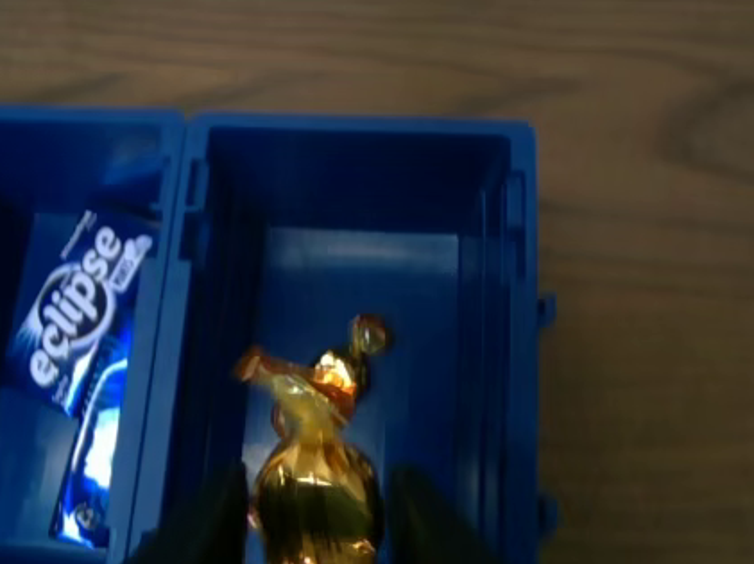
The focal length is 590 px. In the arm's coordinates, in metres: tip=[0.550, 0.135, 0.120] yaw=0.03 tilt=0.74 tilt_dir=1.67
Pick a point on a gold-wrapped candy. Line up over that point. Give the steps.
Gold-wrapped candy: pixel (312, 466)
Going straight down, the gripper lands at: (326, 463)
Offset right in the picture ≈ -0.001 m
Offset up in the picture ≈ 0.001 m
Picture right, in the arm's axes = (cos(yaw), sin(yaw)) = (cos(0.03), sin(0.03)) = (1.000, 0.030)
Picture up, in the arm's axes = (-sin(yaw), cos(yaw)) = (-0.030, 1.000)
Move = offset right · picture right + offset up · picture up = -0.001 · (1.000, 0.030) + 0.001 · (-0.030, 1.000) = (-0.001, 0.001) m
New position = tip + move = (0.550, 0.135) + (-0.001, 0.001) = (0.549, 0.136) m
Distance to move = √((-0.001)² + 0.001²) = 0.001 m
Lined up to begin with (within 0.02 m)? 0.001 < 0.02, so yes
